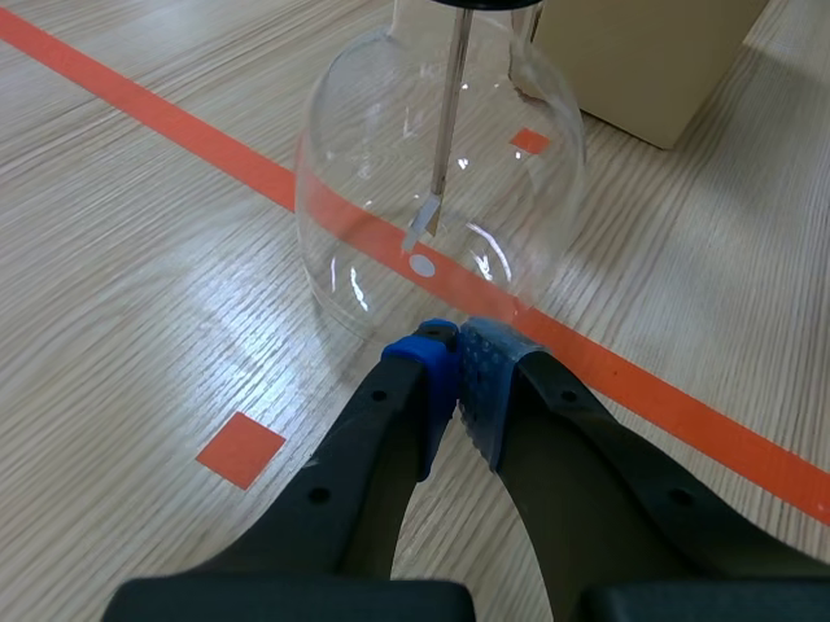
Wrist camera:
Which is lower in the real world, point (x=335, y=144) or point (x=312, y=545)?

It's point (x=335, y=144).

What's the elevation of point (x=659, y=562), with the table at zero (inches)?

Its height is 3.9 in.

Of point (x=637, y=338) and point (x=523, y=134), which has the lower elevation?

Point (x=637, y=338) is lower.

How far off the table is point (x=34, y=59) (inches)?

Its height is 0.0 in.

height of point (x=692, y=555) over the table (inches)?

Its height is 4.1 in.

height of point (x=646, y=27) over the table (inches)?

Its height is 2.1 in.

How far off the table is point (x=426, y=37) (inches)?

It's 4.1 in up.

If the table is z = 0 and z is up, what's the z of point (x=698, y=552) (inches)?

It's 4.1 in up.

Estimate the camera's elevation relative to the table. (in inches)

The camera is at 6.4 in.

